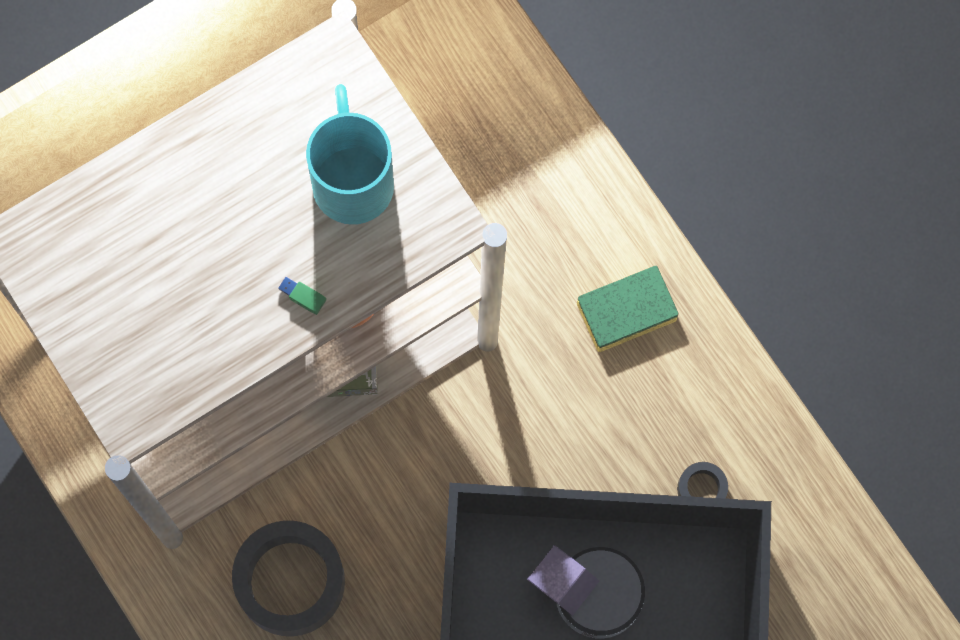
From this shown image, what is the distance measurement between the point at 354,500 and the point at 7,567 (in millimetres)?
889

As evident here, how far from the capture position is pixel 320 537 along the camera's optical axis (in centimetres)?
220.6

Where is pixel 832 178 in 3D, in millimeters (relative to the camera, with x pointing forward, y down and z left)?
(3134, -192, -478)

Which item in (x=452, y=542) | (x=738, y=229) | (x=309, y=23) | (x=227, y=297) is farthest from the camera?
(x=738, y=229)

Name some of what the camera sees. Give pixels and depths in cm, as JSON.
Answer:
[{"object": "USB stick", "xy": [303, 295], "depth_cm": 190.7}]

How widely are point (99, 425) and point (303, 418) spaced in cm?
40.6

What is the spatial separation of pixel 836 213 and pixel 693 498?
106.2cm

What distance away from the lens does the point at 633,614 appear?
2202 mm

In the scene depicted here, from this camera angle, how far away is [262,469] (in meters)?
2.26

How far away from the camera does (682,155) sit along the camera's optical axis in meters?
3.14

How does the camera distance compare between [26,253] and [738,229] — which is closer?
[26,253]

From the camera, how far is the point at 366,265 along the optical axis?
1.92 meters

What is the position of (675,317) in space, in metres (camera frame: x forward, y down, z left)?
(2.290, -0.002, -0.194)

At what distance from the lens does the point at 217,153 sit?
1.95 m

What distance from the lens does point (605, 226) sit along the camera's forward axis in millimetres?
2335

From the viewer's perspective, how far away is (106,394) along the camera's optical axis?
1.89 metres

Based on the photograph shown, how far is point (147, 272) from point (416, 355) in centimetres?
43.1

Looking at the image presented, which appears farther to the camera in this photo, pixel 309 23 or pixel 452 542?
pixel 309 23
